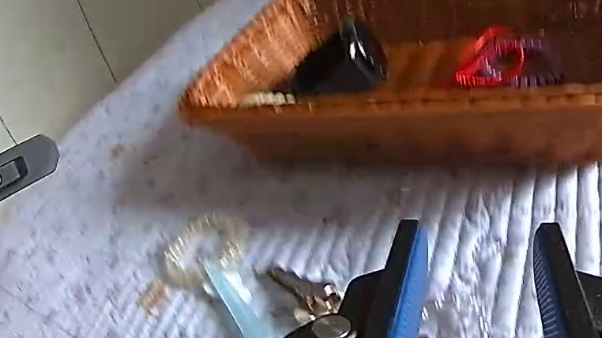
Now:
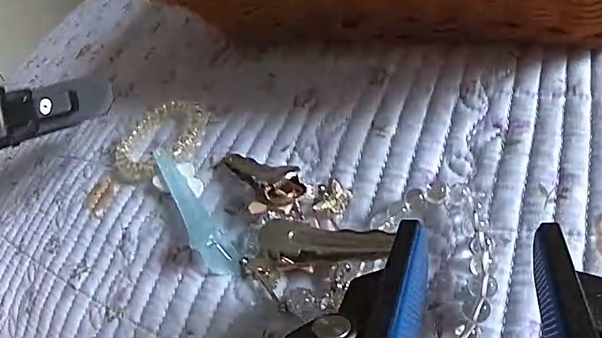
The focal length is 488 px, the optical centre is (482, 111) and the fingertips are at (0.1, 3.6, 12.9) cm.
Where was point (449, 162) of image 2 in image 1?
[458, 274]
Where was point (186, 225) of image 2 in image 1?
[239, 327]
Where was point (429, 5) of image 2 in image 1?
[435, 137]
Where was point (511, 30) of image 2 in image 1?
[507, 154]
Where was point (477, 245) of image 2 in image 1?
out of view
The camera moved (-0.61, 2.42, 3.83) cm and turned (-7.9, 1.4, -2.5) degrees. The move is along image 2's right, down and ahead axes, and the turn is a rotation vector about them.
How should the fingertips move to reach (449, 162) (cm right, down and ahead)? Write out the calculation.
Match in image 1: (458, 274)
Lens distortion: too large to triangulate
Depth by eye ≈ 18.1 cm
Right of the camera = (x − centre x) × depth ÷ focal length = (449 − 482) × 18.1 ÷ 488 = -1.2 cm
Down from the camera = (y − centre y) × depth ÷ focal length = (162 − 111) × 18.1 ÷ 488 = 1.9 cm
From the fingertips = (right, down, depth) − fingertips = (-1.2, 1.9, 18.1) − (0.1, 3.6, 12.9) = (-1.3, -1.7, 5.2) cm
Between the fingers? no
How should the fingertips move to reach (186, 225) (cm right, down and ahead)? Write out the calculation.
Match in image 1: (239, 327)
Lens distortion: noticeable, but triangulation still works here
Corrected for the turn = (239, 327) rotated by (7.9, -1.4, 2.5) degrees = (229, 242)
Disparity in x = 229 − 186 = 43 px
Pixels from centre = 229 − 482 = -253 px
Depth = (focal length × move right − pixels from centre × move ahead) ÷ disparity = (488 × (-0.61) − (-253) × 3.83) ÷ 43 = (-297.68 − (-968.99)) ÷ 43 = 671.31 ÷ 43 = 15.6 cm
Right of the camera ≈ -11.2 cm
Down from the camera ≈ 4.3 cm
From the fingertips = (right, down, depth) − fingertips = (-11.2, 4.3, 15.6) − (0.1, 3.6, 12.9) = (-11.3, 0.7, 2.7) cm
Between the fingers? no
